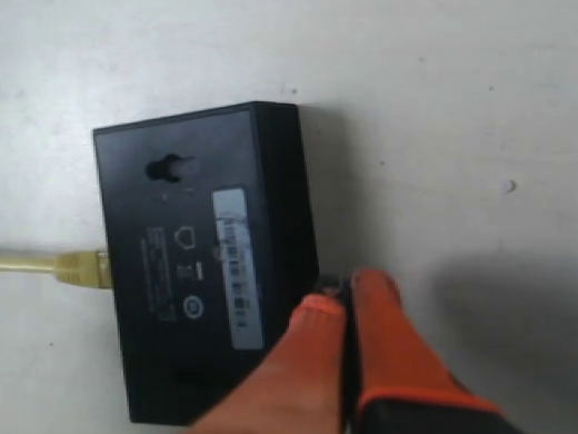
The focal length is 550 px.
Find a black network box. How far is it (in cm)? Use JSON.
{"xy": [206, 189], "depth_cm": 13.7}
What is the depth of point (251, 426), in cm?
6.3
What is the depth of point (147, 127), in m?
0.14
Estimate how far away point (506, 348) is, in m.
0.14
